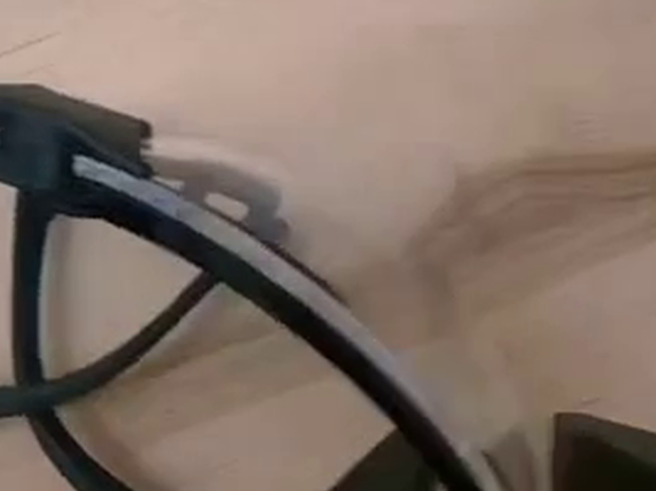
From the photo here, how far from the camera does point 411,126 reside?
12.7 centimetres

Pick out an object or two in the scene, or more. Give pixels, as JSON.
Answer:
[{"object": "black-framed glasses", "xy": [124, 236]}]

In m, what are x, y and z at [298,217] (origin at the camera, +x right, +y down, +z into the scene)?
(-0.004, -0.004, 0.128)

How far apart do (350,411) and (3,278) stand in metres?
0.061

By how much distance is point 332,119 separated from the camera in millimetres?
130

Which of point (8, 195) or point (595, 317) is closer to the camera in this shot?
point (595, 317)

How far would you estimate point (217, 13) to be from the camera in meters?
0.137

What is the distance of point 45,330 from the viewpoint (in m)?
0.133

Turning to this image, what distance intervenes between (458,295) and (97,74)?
70 mm

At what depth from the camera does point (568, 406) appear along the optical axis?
0.115 m

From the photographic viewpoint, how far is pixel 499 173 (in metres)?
0.123

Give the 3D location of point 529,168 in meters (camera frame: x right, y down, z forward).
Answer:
(0.031, -0.012, 0.122)

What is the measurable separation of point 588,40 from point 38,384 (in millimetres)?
102

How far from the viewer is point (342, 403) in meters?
0.121

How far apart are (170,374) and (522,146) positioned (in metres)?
0.065

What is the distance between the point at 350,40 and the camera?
0.132 meters
